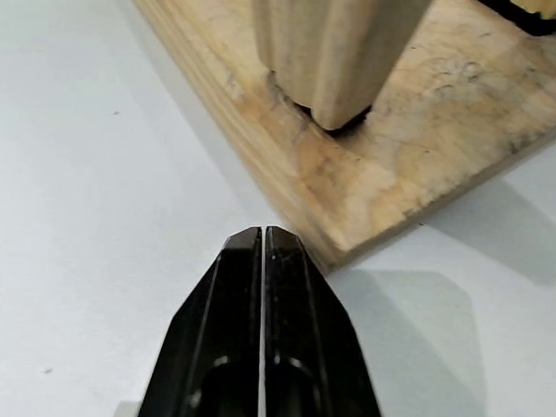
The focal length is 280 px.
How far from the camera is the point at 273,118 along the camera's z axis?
11.1 centimetres

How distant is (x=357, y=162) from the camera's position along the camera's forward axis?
0.101 m

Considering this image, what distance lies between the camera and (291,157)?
0.102m

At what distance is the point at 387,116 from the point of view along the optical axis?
0.355ft
